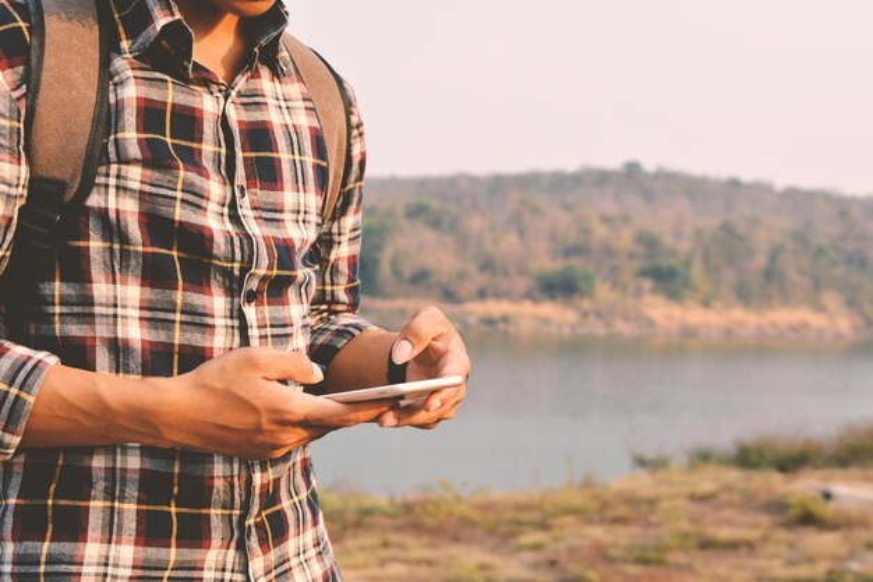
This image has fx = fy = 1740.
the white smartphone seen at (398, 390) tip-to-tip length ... 0.14 m
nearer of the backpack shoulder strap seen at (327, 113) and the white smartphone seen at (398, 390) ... the white smartphone
